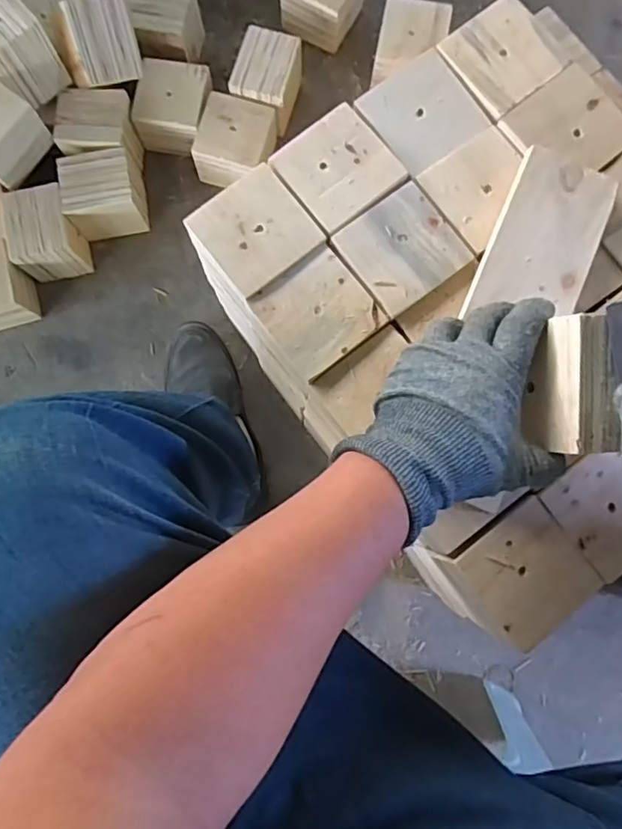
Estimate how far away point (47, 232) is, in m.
0.753
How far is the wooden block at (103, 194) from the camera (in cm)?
79.8
